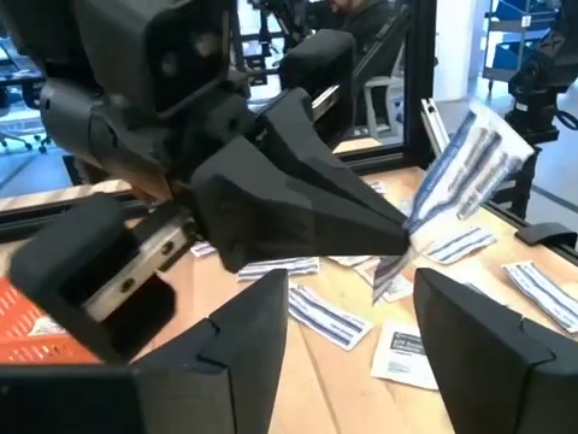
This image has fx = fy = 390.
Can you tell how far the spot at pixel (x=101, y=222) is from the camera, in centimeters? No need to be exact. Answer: 14 centimeters.
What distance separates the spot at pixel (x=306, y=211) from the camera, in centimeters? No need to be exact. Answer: 14 centimeters.
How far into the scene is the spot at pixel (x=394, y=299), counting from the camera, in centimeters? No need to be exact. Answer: 35 centimeters.
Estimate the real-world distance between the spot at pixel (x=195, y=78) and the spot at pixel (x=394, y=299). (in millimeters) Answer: 268 millimeters.
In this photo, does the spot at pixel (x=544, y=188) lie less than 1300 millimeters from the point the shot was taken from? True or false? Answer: False.
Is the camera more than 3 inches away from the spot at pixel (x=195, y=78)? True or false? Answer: True.
